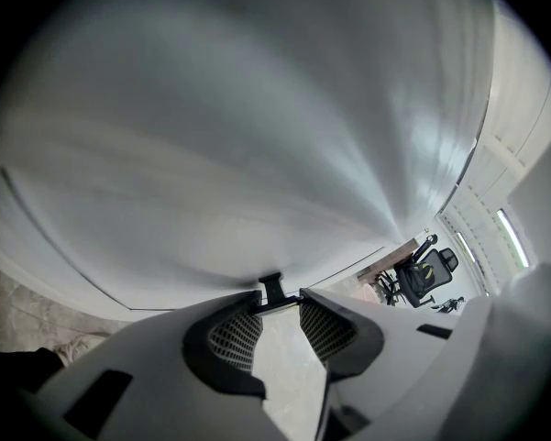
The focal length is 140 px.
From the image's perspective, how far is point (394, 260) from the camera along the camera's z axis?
113.6 centimetres

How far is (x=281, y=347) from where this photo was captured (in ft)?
1.656

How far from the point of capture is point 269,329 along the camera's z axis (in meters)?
0.540

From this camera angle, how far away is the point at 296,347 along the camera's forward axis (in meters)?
0.533

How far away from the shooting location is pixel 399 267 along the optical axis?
1.361 m

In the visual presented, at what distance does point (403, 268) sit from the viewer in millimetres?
1327

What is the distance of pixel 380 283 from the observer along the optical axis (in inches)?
64.68

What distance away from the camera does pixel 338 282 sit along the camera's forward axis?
3.697ft
